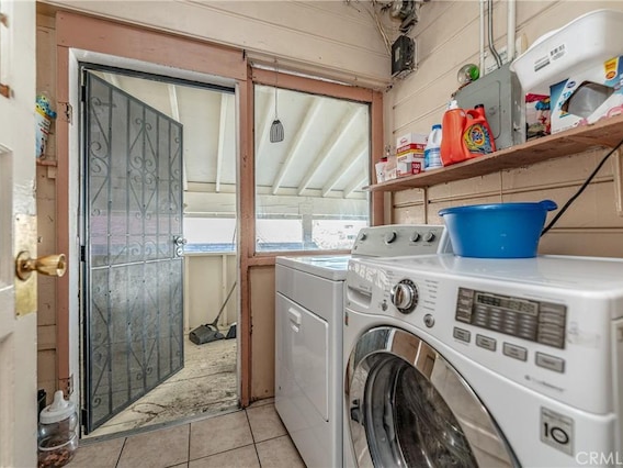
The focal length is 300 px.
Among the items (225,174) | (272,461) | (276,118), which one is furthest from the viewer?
(225,174)

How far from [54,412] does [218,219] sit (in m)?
3.47

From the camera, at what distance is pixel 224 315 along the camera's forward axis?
3.91 metres

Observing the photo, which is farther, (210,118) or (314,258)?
(210,118)

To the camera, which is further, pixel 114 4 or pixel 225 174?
pixel 225 174

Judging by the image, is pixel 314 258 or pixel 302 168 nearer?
pixel 314 258

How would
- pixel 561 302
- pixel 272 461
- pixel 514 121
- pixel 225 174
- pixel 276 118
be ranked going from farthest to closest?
pixel 225 174, pixel 276 118, pixel 272 461, pixel 514 121, pixel 561 302

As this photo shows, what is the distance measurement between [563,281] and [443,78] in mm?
1650

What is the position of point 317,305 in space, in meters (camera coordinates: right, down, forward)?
(0.03, 0.29, 1.22)

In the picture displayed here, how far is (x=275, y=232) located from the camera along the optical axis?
215 cm

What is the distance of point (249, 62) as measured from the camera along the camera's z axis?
1.98m

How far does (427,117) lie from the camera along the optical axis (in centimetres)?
189

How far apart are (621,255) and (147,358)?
2709mm

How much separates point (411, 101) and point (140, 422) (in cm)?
267

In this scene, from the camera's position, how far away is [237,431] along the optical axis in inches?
66.3

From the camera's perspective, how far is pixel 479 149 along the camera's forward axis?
127 centimetres

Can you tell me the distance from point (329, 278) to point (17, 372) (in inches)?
33.5

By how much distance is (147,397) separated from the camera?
2129mm

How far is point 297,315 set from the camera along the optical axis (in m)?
1.42

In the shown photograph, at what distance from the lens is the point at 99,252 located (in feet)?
6.17

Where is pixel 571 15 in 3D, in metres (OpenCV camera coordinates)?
(1.04, -0.87, 1.15)

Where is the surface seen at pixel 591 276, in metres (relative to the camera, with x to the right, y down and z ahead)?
(0.56, 0.09, 0.58)

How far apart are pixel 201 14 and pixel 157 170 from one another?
110 cm
